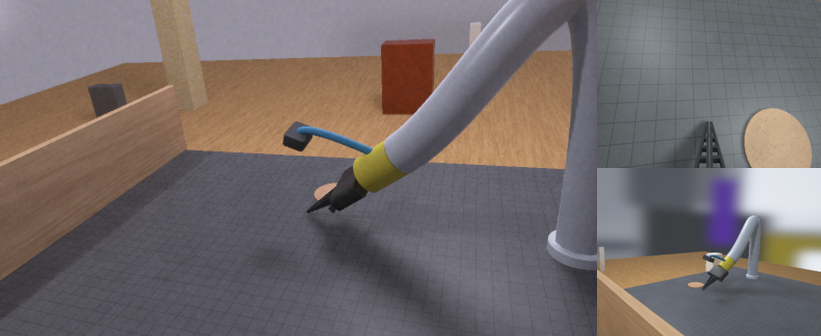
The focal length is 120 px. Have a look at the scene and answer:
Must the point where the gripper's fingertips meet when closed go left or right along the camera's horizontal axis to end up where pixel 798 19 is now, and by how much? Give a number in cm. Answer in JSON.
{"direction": "right", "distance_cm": 18.3}

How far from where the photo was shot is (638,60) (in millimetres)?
173

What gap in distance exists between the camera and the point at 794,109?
0.186 metres

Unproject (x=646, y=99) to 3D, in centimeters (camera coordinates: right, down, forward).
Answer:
(-8.0, 1.9, 15.8)

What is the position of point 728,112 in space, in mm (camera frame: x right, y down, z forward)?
(27, 38, 169)

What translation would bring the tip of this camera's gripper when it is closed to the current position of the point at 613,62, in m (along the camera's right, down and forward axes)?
(-0.128, -0.078, 0.012)

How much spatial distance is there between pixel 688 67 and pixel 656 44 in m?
0.060

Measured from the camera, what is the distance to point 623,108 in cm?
15.0

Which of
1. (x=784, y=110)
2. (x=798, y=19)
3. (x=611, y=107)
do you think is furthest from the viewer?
(x=798, y=19)

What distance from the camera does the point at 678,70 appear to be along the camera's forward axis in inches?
6.98

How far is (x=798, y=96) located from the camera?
7.67 inches

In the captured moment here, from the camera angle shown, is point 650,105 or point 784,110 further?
point 784,110

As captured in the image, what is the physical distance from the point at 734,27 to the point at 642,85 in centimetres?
17.8

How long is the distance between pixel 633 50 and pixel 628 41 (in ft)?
0.051

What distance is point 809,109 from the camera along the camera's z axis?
0.190 metres

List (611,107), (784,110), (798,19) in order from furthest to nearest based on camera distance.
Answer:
(798,19)
(784,110)
(611,107)

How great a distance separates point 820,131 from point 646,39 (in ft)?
0.947

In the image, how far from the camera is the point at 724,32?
0.700ft

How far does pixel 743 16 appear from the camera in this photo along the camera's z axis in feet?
0.763

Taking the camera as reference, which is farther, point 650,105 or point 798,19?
point 798,19

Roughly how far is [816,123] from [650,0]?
32.7cm

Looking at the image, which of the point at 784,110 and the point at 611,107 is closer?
the point at 611,107

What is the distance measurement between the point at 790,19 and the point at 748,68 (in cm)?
15.7

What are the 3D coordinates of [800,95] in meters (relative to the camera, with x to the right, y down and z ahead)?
(0.143, 0.019, 0.196)

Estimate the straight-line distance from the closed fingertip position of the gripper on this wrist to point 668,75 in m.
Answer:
0.085

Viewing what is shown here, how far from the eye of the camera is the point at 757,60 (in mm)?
205
